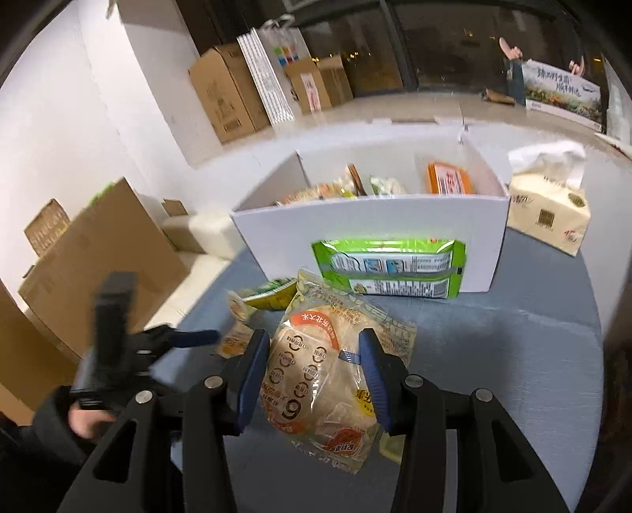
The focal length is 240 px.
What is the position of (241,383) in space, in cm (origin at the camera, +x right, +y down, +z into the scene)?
(-2.4, 3.8, 7.4)

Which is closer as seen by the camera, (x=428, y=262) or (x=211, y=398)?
(x=211, y=398)

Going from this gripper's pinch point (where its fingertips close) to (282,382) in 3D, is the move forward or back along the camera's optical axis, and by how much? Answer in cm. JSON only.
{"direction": "back", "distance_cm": 2.2}

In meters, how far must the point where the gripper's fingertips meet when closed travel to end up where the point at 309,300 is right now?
0.022

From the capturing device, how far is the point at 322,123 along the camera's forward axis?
0.503 metres

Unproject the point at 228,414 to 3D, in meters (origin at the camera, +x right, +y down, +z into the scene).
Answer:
(-0.026, 0.045, 0.065)

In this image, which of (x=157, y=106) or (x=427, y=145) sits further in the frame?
(x=157, y=106)

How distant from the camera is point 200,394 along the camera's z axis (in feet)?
0.217

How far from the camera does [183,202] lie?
3.384 feet

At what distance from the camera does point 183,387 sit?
0.255 meters

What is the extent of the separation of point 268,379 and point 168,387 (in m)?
0.126

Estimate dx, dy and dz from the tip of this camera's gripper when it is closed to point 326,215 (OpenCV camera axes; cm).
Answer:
(1.2, -9.0, 9.2)

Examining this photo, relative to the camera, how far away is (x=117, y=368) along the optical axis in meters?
0.124

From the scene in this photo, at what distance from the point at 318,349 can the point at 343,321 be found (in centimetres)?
2.1

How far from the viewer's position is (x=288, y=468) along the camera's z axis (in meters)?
0.163

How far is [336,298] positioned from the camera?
5.43 inches

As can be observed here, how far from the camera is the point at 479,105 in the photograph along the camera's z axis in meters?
0.377

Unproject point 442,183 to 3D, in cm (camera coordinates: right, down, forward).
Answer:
(15.5, -10.6, 24.5)

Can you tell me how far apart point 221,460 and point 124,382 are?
0.148 metres

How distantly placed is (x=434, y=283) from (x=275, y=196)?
0.247 meters

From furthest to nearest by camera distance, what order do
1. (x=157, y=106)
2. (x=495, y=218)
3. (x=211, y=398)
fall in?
(x=157, y=106)
(x=495, y=218)
(x=211, y=398)

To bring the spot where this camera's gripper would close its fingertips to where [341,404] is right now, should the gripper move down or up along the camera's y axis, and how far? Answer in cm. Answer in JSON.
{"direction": "down", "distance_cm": 2.7}

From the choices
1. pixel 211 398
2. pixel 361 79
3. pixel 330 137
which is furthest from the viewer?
pixel 361 79

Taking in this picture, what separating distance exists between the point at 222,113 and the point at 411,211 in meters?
0.905

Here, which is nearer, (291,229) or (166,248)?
(291,229)

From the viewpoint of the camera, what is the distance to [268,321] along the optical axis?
0.963 ft

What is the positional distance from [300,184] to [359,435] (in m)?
0.391
